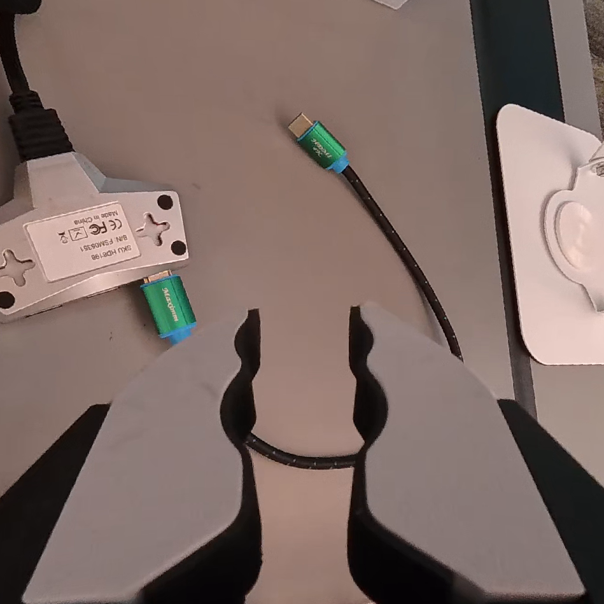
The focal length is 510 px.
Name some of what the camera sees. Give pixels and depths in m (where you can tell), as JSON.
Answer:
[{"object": "thick black cable", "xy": [11, 50]}, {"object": "green plug", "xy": [168, 312], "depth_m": 0.247}, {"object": "silver switch", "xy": [70, 255], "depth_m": 0.227}]

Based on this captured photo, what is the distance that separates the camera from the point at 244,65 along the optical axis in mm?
326

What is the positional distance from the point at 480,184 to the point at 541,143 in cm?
9.7

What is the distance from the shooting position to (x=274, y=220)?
312mm

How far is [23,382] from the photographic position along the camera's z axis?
0.227m

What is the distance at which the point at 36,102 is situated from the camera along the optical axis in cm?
23.9

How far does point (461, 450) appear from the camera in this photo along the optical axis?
8.2 cm

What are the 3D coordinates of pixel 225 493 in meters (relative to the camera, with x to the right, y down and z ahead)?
(-0.011, 0.029, 0.075)

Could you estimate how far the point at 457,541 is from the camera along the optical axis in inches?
2.63

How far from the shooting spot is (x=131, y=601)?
0.060 meters

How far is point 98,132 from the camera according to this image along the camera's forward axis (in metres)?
0.271

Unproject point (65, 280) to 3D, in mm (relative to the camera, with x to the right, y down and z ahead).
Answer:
(-102, -8, 226)
